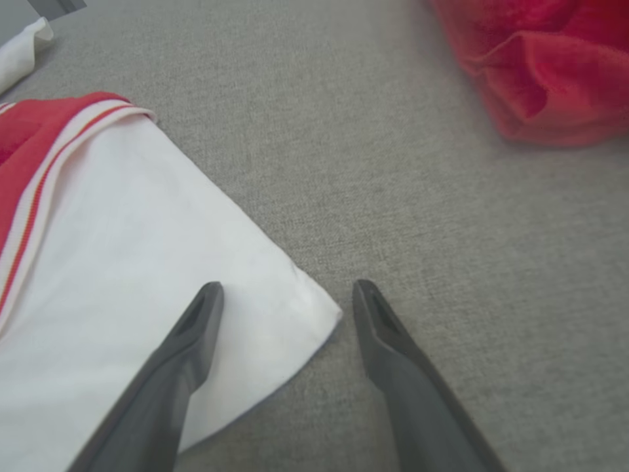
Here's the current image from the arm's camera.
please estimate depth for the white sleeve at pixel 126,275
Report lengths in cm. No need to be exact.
Depth: 9 cm.
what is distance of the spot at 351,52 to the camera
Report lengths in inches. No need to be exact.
The spot at 351,52 sits about 6 in away.
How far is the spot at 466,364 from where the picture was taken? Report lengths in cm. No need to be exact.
The camera is 8 cm from the spot at 466,364.
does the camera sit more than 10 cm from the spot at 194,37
Yes
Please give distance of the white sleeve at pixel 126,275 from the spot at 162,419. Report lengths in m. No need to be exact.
My estimate is 0.05 m.
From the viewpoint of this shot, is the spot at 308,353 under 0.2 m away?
Yes
